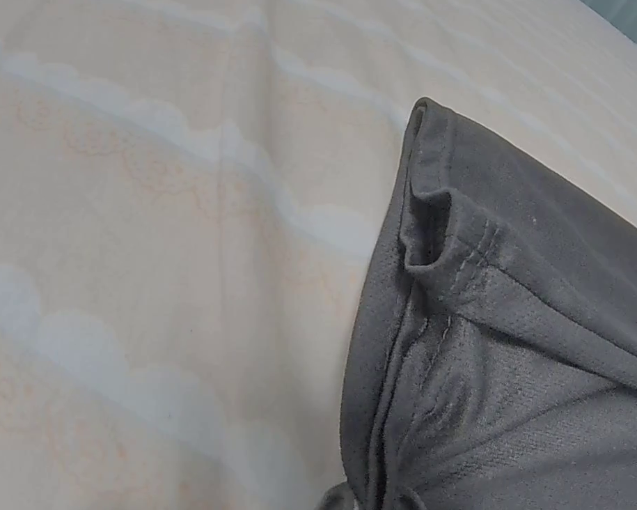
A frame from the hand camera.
Prompt: Is the gap between the camera and point (123, 271) smaller than 0.2 meters? (yes/no)
Response: yes

Prompt: Camera distance of point (383, 302)? Reply in plain English.
Response: The depth is 0.105 meters.

Prompt: whats closer to the camera point (108, 313) or point (163, 164)
Reply in plain English.
Response: Point (108, 313) is in front.

